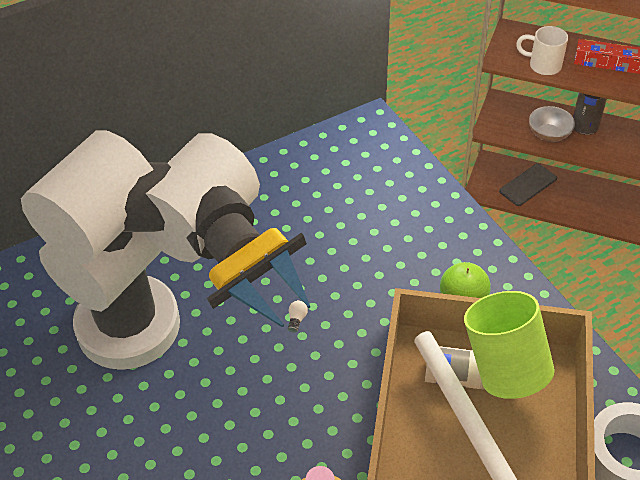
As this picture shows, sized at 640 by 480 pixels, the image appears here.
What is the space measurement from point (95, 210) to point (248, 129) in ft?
1.636

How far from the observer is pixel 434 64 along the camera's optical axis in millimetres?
2810

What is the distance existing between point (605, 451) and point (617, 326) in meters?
1.101

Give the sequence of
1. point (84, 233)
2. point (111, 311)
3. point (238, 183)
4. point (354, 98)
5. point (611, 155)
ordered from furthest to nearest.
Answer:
point (611, 155) → point (354, 98) → point (111, 311) → point (238, 183) → point (84, 233)

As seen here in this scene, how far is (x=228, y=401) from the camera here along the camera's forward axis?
1264 mm

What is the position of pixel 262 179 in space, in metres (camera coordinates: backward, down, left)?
(-1.524, -0.097, 0.092)

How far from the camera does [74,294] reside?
1210mm

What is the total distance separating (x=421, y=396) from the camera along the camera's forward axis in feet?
4.132

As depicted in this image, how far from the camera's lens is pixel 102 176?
3.573ft

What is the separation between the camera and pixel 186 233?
44.15 inches

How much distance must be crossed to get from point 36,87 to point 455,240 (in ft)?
2.094

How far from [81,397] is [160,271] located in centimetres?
22.8

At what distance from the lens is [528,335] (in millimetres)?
1123

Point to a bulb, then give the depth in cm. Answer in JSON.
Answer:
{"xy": [296, 315], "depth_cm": 104.0}

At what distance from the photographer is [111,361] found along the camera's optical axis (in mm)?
1282

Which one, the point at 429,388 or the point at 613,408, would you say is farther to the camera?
the point at 429,388

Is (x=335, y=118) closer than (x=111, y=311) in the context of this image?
No

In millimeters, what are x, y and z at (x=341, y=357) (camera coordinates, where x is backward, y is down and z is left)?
(-1305, 161, -29)
